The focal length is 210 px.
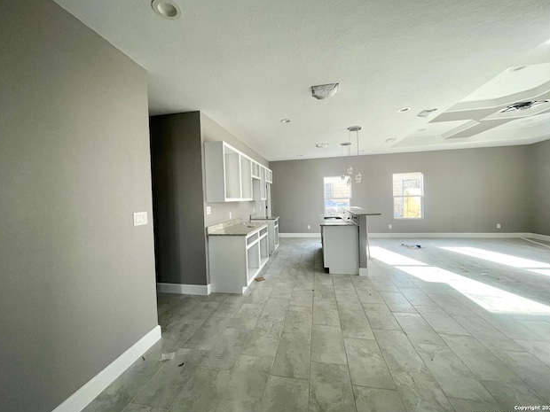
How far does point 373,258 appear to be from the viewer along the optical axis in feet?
15.5

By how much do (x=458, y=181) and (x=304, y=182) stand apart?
4672mm

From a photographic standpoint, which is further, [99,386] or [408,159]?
[408,159]

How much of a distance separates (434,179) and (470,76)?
518 centimetres

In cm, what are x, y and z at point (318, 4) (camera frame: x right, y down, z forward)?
(28, -133, 136)

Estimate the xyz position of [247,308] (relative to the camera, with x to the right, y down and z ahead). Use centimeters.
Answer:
(-34, 129, 261)

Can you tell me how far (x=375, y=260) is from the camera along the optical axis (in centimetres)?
452

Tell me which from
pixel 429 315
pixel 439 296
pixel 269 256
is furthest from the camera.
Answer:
pixel 269 256

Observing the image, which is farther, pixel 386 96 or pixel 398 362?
pixel 386 96

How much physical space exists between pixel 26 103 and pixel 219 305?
2.54 meters

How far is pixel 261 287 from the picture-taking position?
325cm

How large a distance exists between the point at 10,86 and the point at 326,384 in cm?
262

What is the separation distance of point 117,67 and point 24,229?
1.40 metres

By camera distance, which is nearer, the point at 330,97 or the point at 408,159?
the point at 330,97

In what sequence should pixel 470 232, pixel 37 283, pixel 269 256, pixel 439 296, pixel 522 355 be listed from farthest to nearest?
1. pixel 470 232
2. pixel 269 256
3. pixel 439 296
4. pixel 522 355
5. pixel 37 283

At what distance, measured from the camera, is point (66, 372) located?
1277 mm

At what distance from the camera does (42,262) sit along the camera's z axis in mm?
1176

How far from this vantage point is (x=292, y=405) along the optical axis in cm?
135

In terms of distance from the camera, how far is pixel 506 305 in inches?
99.7

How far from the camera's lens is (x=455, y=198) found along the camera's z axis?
6.50 metres

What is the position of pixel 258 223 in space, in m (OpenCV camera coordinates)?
(-0.38, 0.40, 4.74)

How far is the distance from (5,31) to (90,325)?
1.79 m

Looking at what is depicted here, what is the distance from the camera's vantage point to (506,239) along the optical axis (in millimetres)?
6092
